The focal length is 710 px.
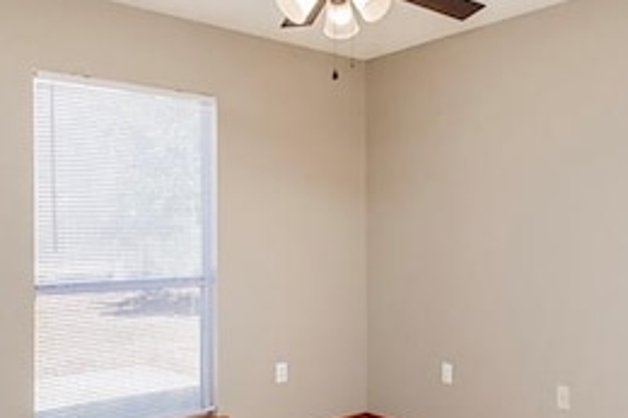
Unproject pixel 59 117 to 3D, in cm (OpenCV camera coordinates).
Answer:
(-121, -44, 377)

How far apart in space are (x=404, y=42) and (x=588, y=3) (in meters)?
1.28

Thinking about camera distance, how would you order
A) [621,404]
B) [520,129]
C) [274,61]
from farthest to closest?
1. [274,61]
2. [520,129]
3. [621,404]

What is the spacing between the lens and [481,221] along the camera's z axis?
159 inches

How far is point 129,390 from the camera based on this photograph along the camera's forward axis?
3972 mm

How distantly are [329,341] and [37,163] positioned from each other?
2045 mm

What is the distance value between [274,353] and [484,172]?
5.55 feet

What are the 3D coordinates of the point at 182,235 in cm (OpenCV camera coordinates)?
(-71, 16, 417)

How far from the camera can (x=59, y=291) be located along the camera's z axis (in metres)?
3.74

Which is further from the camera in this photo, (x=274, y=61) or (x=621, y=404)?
(x=274, y=61)

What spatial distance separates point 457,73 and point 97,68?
1.97 m

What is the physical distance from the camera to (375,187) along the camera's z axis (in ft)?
15.8

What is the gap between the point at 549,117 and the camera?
3641 mm

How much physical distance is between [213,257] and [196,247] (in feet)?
0.37

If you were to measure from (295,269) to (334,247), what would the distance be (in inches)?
13.1

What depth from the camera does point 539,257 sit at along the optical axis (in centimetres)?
368

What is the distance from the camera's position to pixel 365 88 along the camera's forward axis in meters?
4.90

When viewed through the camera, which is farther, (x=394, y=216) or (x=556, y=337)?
(x=394, y=216)

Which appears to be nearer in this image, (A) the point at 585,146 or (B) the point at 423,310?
(A) the point at 585,146

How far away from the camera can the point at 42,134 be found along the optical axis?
147 inches

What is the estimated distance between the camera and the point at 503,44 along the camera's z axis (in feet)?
12.9

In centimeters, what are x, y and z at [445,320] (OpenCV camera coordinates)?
(82, 68, 425)

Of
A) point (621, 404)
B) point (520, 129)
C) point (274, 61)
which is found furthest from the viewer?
point (274, 61)
